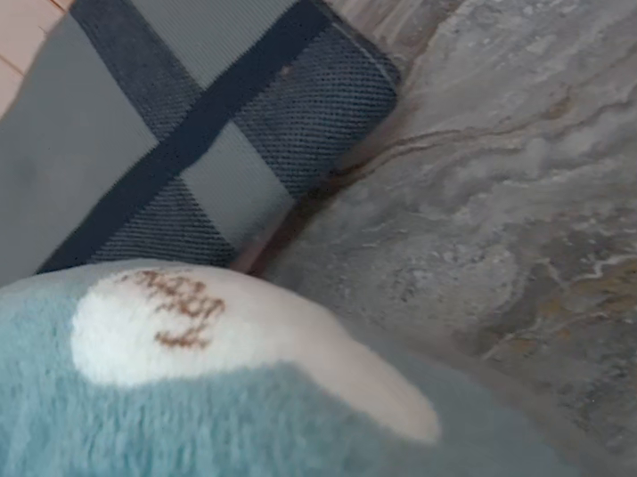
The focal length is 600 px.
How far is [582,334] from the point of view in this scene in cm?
22.1

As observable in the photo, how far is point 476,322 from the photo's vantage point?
24.4cm

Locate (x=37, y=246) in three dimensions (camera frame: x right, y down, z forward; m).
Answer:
(-0.153, 0.003, 0.302)

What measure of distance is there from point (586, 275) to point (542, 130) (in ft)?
0.212

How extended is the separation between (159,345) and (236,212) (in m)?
0.173

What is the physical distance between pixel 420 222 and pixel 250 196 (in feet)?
0.253

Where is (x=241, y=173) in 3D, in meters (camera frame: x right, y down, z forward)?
(-0.035, -0.025, 0.259)

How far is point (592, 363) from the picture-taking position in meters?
0.215

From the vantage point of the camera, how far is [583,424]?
20.7 cm

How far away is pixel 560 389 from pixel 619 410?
17 mm

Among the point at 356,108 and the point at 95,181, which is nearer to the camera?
the point at 356,108

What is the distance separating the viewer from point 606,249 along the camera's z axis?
0.761 ft

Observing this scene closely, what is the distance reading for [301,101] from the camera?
0.258 meters

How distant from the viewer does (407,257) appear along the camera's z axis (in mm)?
278

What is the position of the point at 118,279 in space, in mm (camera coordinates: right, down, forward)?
(-36, 7, 101)

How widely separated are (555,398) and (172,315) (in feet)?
0.536

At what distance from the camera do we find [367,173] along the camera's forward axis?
31.7cm

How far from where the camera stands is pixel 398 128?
0.320 m

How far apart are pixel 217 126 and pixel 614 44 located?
0.155m
